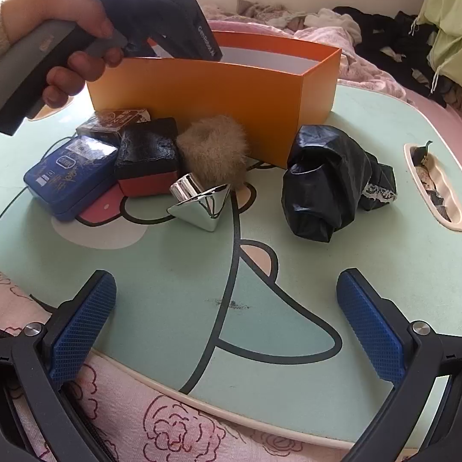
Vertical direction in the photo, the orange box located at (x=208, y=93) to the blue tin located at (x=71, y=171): down.
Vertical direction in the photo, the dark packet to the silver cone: down.
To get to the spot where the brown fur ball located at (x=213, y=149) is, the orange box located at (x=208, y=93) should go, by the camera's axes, 0.2in to the right, 1.7in down and 0.9in back.
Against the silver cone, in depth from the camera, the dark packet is farther.
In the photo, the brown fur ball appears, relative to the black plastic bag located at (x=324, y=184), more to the left.
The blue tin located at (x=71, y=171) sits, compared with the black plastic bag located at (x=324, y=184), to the left in the photo.
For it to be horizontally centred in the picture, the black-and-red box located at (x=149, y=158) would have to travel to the right.
